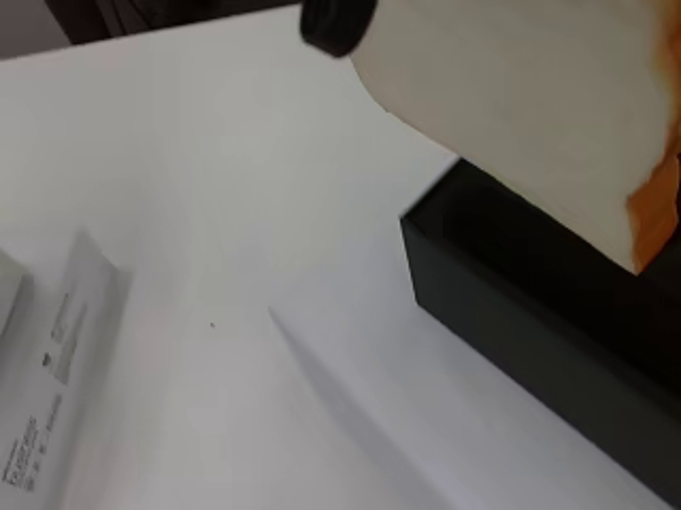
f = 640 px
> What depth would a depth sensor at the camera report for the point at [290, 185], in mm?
~539mm.
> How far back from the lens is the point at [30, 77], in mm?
~682mm.
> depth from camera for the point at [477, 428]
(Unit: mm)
~297mm.
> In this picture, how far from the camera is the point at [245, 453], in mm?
~421mm.
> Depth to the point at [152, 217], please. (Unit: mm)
~546mm.
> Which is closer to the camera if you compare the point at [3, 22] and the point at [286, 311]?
The point at [286, 311].
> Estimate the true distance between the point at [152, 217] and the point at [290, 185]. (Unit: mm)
~120mm.
